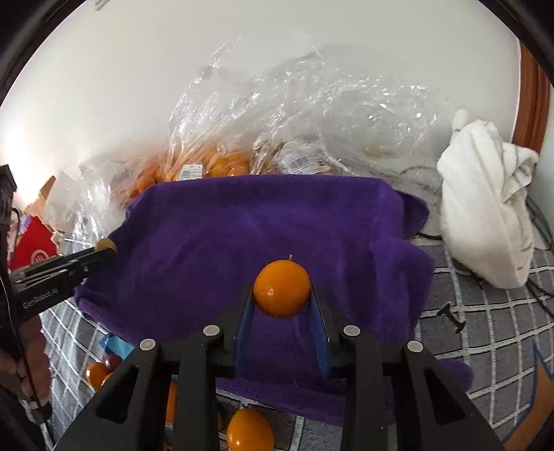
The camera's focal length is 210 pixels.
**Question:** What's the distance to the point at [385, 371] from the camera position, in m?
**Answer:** 0.061 metres

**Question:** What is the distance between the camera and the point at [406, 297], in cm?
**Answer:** 12.0 centimetres

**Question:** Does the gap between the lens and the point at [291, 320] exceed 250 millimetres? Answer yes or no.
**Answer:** No

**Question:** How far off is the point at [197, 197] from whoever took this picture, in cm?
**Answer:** 26.1 centimetres

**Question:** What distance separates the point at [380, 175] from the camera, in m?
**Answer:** 0.234 metres

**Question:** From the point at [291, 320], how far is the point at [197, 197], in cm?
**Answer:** 19.5 centimetres

